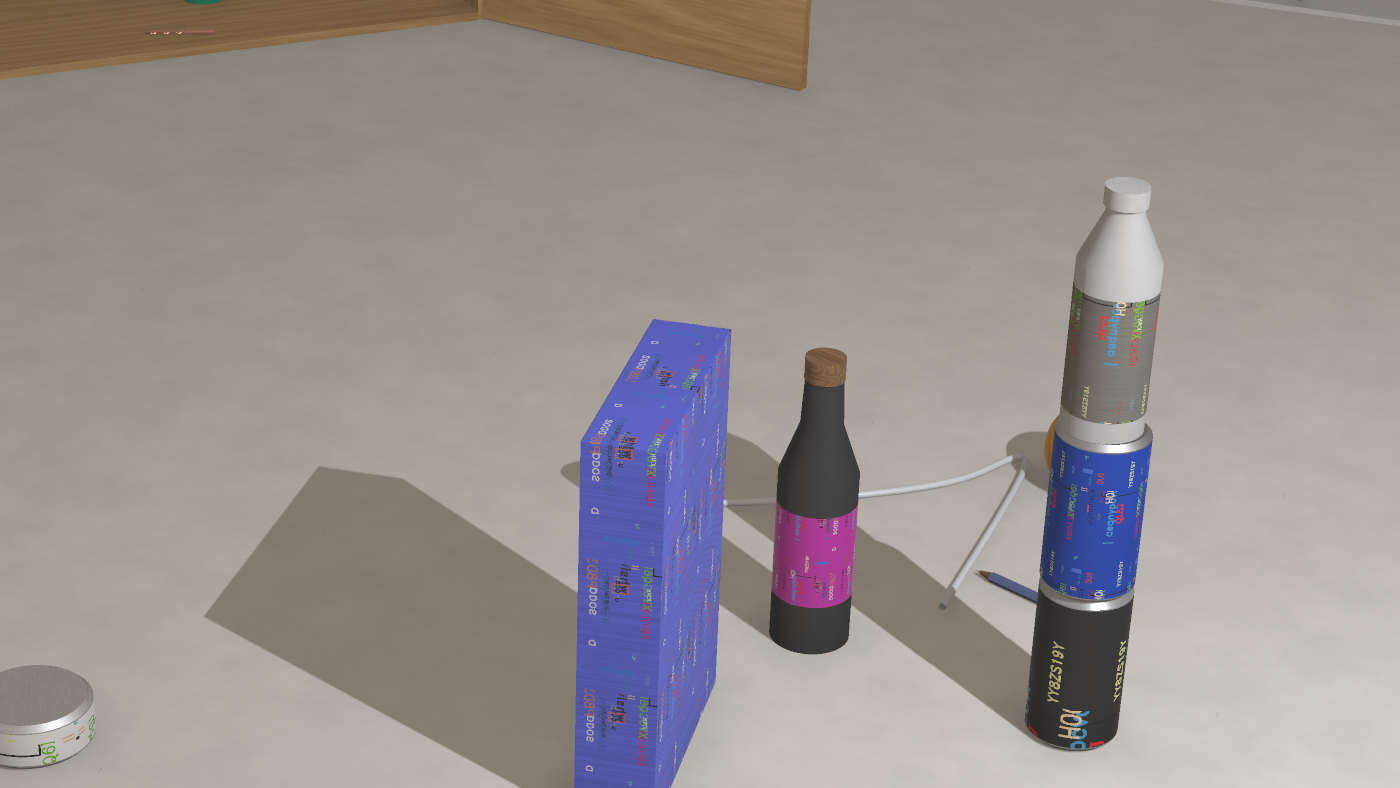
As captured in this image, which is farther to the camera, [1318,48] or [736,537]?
[1318,48]

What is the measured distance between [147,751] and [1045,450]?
2.578 feet

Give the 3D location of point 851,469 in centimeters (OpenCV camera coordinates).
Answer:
(11.0, 5.5, 200.9)

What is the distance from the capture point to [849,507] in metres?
2.016

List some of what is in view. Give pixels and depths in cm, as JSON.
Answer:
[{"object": "bottle", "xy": [1113, 320], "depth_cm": 180.9}]

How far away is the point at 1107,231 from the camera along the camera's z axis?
70.79 inches

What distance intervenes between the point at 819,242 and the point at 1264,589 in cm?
72.9

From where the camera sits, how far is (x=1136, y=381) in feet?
6.013

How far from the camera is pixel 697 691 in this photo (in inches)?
76.84

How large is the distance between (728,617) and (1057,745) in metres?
0.285

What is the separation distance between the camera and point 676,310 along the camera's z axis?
259.5 cm

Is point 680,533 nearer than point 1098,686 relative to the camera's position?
Yes

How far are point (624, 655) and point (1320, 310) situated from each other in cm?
109.0

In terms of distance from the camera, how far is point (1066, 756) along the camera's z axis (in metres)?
1.951

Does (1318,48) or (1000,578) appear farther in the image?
(1318,48)

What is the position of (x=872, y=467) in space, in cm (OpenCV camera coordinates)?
(14.5, 6.2, 232.9)

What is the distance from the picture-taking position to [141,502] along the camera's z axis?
7.317 ft

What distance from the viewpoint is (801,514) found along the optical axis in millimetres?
2011
